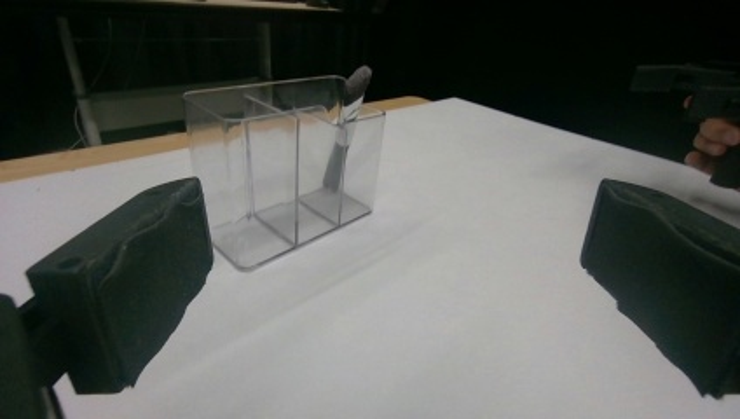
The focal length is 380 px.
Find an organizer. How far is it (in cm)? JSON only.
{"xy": [287, 161], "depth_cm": 23.0}
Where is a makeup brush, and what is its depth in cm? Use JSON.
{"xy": [349, 103], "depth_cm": 30.2}
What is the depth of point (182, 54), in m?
1.809
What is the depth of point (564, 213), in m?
0.360
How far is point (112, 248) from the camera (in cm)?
6.0
